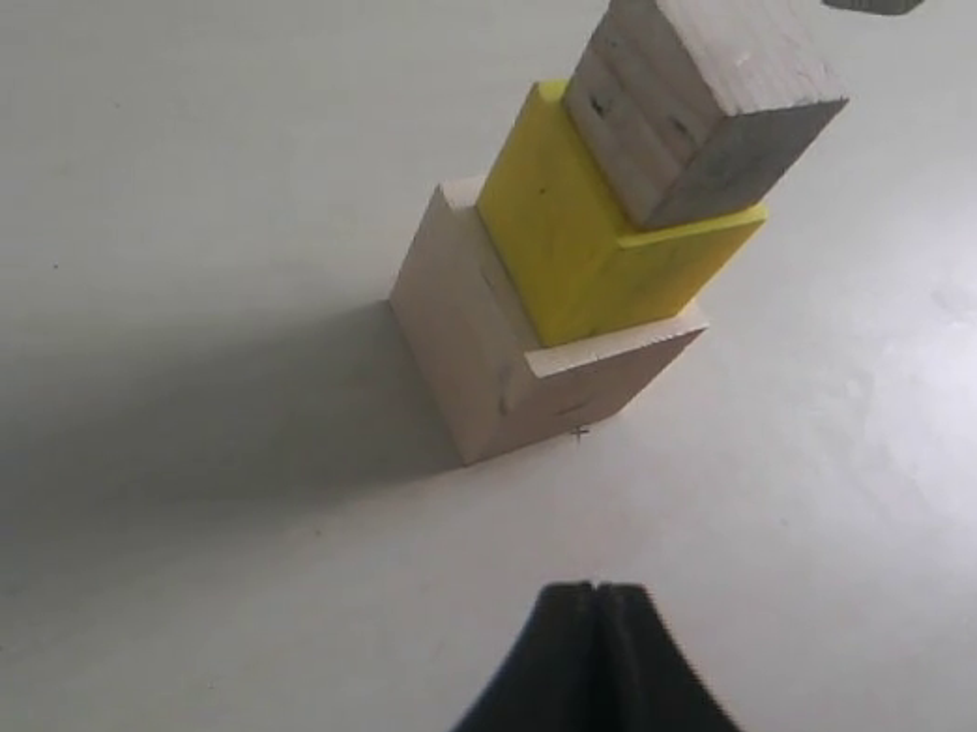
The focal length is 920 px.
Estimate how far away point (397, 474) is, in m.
0.355
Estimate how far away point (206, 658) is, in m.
0.302
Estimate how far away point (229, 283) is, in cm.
36.0
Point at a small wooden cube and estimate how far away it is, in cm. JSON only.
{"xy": [508, 394], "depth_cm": 32.1}
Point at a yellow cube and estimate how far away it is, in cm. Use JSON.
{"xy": [594, 276], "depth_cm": 27.7}
